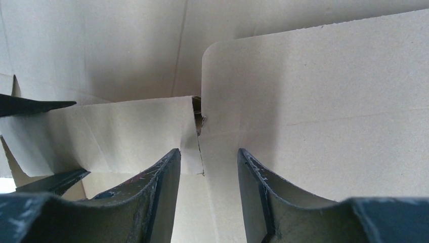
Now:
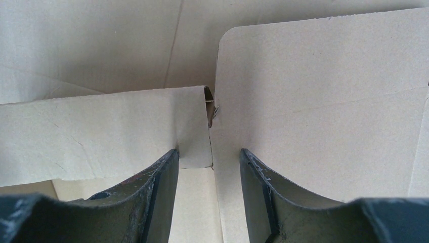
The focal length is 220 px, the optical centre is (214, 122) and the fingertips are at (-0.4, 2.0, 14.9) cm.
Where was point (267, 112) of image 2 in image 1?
[257, 124]
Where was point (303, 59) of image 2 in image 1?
[294, 70]
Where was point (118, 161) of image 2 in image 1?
[126, 161]
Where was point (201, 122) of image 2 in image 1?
[190, 130]
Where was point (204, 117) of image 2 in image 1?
[192, 125]
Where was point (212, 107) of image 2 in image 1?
[200, 116]
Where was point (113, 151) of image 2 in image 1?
[122, 151]
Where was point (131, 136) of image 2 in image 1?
[133, 139]
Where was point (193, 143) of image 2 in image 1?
[185, 149]
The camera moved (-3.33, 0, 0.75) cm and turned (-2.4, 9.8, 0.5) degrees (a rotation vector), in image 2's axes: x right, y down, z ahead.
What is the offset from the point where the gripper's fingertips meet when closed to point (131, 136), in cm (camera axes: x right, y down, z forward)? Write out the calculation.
Same point in image 1: (133, 139)
Lens distortion: small
With the camera's turn undone = (133, 139) rotated by (2.4, -9.8, -0.5) degrees = (87, 132)
Shift in x = 87 − 131 = -44 px
Pixels from centre = 87 − 214 = -127 px
Depth = (focal length × move right − pixels from centre × move ahead) / shift = (220 × (-3.33) − (-127) × 0.75) / (-44) = (-732.6 − (-95.25)) / (-44) = -637.35 / (-44) = 14.5 cm
Right of the camera = (x − centre x) × depth / focal length = (131 − 214) × 14.5 / 220 = -5.5 cm
Down from the camera = (y − centre y) × depth / focal length = (136 − 122) × 14.5 / 220 = 0.9 cm
From the fingertips = (right, down, depth) − fingertips = (-5.5, 0.9, 14.5) − (-0.4, 2.0, 14.9) = (-5.1, -1.1, -0.4) cm
If I closed now, would that point be between the fingertips? no
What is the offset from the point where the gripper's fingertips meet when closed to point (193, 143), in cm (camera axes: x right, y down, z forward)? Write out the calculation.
Same point in image 1: (185, 149)
Lens distortion: small
With the camera's turn undone = (185, 149) rotated by (2.4, -9.8, -0.5) degrees = (146, 141)
Shift in x = 146 − 193 = -47 px
Pixels from centre = 146 − 214 = -68 px
Depth = (focal length × move right − pixels from centre × move ahead) / shift = (220 × (-3.33) − (-68) × 0.75) / (-47) = (-732.6 − (-51)) / (-47) = -681.6 / (-47) = 14.5 cm
Right of the camera = (x − centre x) × depth / focal length = (193 − 214) × 14.5 / 220 = -1.4 cm
Down from the camera = (y − centre y) × depth / focal length = (143 − 122) × 14.5 / 220 = 1.4 cm
From the fingertips = (right, down, depth) − fingertips = (-1.4, 1.4, 14.5) − (-0.4, 2.0, 14.9) = (-1.0, -0.6, -0.4) cm
If I closed now, would that point be between the fingertips? yes
